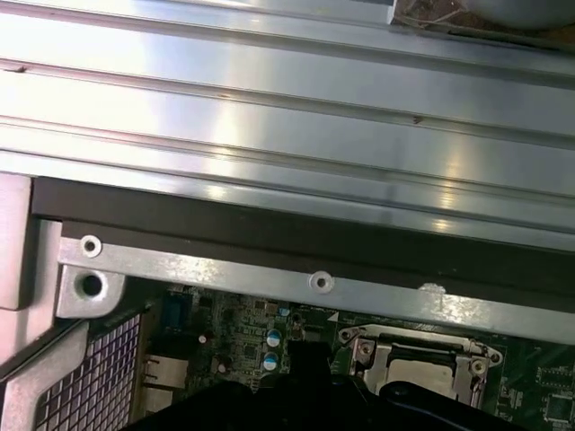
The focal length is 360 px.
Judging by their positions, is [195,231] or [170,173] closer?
[195,231]

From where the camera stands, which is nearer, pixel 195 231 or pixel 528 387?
pixel 195 231

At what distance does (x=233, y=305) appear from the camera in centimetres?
23.0

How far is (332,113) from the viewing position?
9.81 inches

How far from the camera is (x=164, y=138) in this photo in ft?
0.81

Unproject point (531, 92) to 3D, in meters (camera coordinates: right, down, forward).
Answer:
(0.168, -0.088, 0.242)

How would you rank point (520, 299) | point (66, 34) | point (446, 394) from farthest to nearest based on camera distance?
point (66, 34) → point (446, 394) → point (520, 299)

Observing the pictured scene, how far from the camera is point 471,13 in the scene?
235 mm

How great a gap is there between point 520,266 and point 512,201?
0.682 feet

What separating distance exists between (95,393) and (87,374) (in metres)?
0.01

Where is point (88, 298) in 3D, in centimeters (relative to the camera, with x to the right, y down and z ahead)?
(-4.5, 1.8, 8.0)

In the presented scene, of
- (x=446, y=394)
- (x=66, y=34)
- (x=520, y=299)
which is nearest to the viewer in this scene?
(x=520, y=299)

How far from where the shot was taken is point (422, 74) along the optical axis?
24.5 cm

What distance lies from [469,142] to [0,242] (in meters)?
0.26

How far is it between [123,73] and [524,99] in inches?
10.82

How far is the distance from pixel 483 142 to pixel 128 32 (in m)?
0.26

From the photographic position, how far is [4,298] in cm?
7.5

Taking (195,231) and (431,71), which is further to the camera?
(431,71)

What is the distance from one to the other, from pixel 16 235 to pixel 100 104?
197 mm

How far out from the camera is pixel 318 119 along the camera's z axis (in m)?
0.25

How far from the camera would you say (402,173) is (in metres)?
0.25

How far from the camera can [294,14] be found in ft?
0.80

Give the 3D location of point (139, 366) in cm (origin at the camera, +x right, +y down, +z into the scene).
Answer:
(-8.3, 8.2, 19.8)
